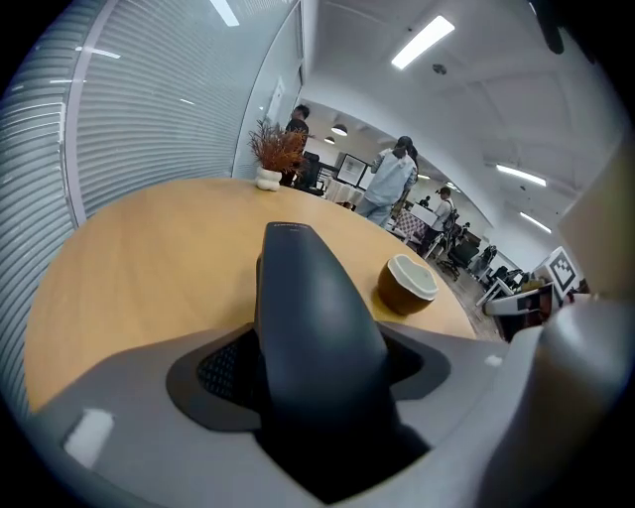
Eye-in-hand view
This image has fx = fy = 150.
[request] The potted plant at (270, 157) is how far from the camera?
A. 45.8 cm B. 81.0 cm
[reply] A
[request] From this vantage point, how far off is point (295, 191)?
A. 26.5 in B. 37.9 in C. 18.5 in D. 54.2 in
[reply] A
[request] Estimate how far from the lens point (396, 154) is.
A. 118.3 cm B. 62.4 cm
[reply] A
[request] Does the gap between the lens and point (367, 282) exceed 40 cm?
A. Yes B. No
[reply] B
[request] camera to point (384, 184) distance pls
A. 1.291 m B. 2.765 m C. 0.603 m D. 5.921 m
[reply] A
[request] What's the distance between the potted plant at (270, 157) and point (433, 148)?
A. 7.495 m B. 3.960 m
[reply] B
